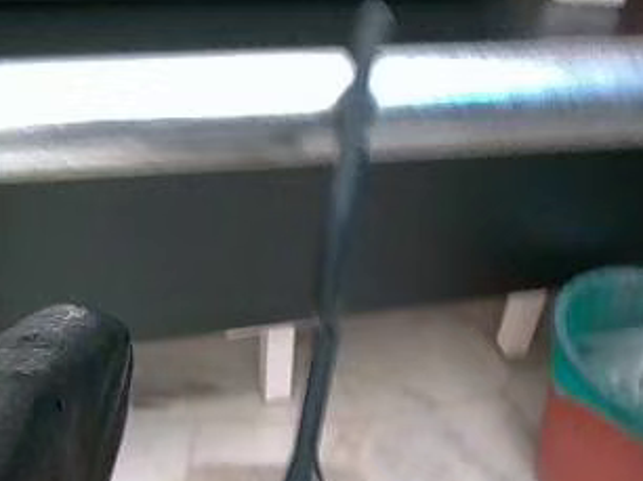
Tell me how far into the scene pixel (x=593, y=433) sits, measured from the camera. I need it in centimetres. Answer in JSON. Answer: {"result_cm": 97.9}
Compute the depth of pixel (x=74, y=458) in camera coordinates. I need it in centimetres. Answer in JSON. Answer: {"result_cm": 8.0}
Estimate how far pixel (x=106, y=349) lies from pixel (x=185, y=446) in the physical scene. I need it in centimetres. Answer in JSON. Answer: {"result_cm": 108.8}
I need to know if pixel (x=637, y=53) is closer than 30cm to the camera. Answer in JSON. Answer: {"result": true}
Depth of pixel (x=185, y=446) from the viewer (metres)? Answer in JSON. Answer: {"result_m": 1.136}
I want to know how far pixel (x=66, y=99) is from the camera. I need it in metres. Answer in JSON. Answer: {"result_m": 0.137}
